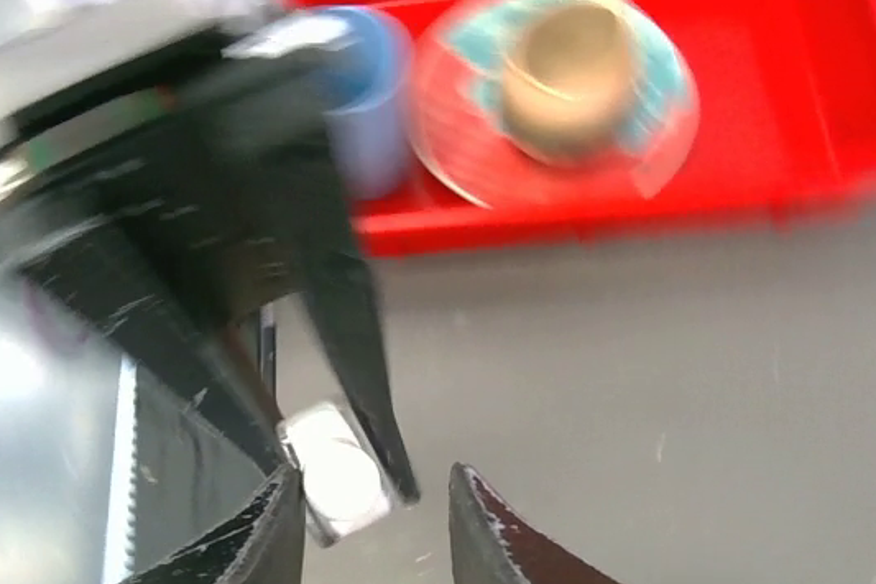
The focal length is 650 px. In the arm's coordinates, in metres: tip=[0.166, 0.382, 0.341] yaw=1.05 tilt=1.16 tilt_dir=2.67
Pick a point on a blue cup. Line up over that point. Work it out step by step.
Blue cup: pixel (362, 81)
Spot straight below the gripper: (393, 494)
Error right in the picture ≈ -0.040 m
Error up in the picture ≈ 0.305 m
Picture right, in the arm's axes = (cos(yaw), sin(yaw)) = (cos(1.05), sin(1.05)) = (0.498, 0.867)
Picture up, in the arm's axes = (-sin(yaw), cos(yaw)) = (-0.867, 0.498)
Move = error right × picture right + error up × picture up = -0.040 × (0.498, 0.867) + 0.305 × (-0.867, 0.498) = (-0.284, 0.117) m
New position = tip + move = (0.166, 0.382) + (-0.284, 0.117) = (-0.118, 0.499) m
Distance to move = √((-0.284)² + 0.117²) = 0.307 m
Already lined up (within 0.02 m)? 0.307 ≥ 0.02, so no
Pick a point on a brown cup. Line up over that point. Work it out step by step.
Brown cup: pixel (571, 64)
Spot straight below the gripper: (393, 494)
Error right in the picture ≈ 0.102 m
Error up in the picture ≈ 0.310 m
Picture right, in the arm's axes = (cos(yaw), sin(yaw)) = (cos(1.05), sin(1.05)) = (0.498, 0.867)
Picture up, in the arm's axes = (-sin(yaw), cos(yaw)) = (-0.867, 0.498)
Move = error right × picture right + error up × picture up = 0.102 × (0.498, 0.867) + 0.310 × (-0.867, 0.498) = (-0.218, 0.243) m
New position = tip + move = (0.166, 0.382) + (-0.218, 0.243) = (-0.052, 0.625) m
Distance to move = √((-0.218)² + 0.243²) = 0.326 m
Already lined up (within 0.02 m)? 0.326 ≥ 0.02, so no
